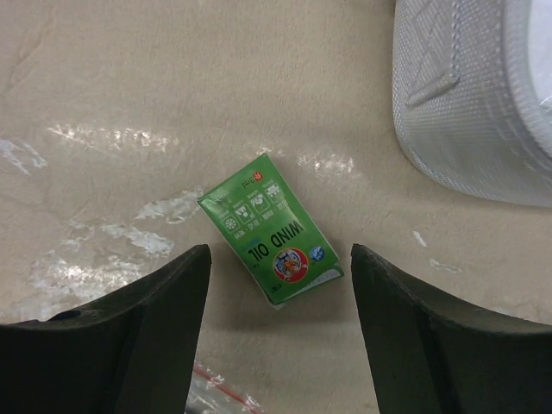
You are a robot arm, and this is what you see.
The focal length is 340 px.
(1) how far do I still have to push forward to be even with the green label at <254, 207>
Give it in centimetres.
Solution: Roughly 1.1 cm.
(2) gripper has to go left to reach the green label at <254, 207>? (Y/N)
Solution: Y.
